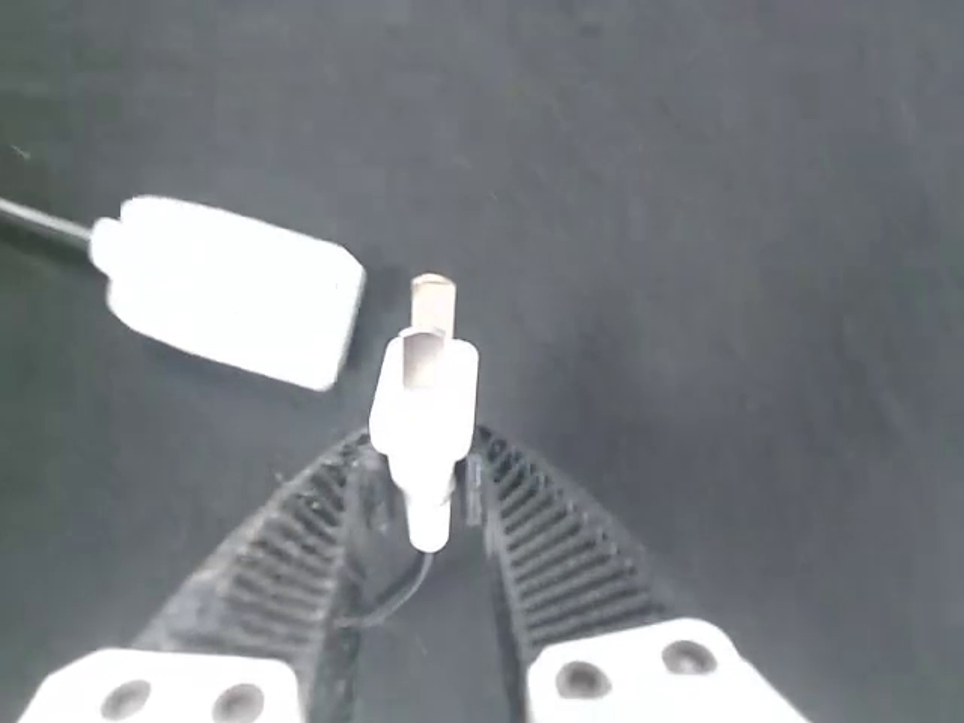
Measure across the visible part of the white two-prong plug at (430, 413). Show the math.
Physical size ~ 1.8 cm
Edges: (374, 400), (474, 424)
Size in pixels = sqrt((474 - 374)**2 + (424 - 400)**2) = 103 px
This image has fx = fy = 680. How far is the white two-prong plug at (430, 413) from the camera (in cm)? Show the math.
Depth = focal length * physical size / size in pixels = 680 * 1.8 / 103 = 11.9 cm
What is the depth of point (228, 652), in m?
0.078
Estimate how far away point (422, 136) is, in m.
0.172
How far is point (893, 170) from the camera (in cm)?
18.7
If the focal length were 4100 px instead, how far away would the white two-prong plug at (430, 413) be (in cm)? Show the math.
Depth = focal length * physical size / size in pixels = 4100 * 1.8 / 103 = 71.7 cm
